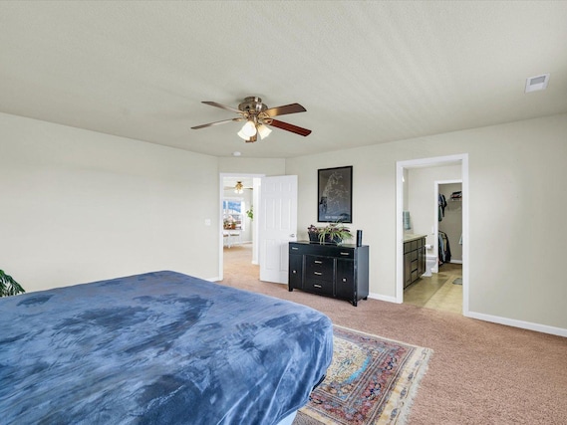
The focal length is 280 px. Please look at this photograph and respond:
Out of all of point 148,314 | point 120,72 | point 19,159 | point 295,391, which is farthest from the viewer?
point 19,159

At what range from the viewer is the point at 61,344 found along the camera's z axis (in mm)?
1286

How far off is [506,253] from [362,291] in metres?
1.85

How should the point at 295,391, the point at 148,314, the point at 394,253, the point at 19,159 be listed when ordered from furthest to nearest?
the point at 394,253 > the point at 19,159 > the point at 148,314 > the point at 295,391

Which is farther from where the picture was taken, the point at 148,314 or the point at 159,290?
the point at 159,290

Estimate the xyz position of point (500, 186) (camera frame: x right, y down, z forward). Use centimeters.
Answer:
(268, -32, 356)

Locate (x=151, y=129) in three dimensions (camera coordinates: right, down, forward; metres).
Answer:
(-1.79, -1.12, 3.68)

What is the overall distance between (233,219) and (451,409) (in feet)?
34.2

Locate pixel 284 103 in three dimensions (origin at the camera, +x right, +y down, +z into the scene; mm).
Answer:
(3, -1108, 2808)

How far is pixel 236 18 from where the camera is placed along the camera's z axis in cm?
162

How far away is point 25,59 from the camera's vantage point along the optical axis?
1974mm

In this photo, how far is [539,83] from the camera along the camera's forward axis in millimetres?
2469

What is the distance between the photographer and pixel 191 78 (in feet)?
7.47

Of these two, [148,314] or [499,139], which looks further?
[499,139]

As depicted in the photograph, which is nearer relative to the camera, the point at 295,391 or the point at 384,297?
the point at 295,391

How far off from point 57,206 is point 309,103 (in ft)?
11.0

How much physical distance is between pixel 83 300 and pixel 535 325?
4623mm

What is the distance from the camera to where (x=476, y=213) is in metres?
3.71

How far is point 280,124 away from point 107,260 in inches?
123

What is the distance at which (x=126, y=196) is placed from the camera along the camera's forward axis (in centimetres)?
406

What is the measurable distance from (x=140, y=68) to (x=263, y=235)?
3.85 meters

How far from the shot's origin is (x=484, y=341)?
9.85 ft

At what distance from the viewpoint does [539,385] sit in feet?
7.34
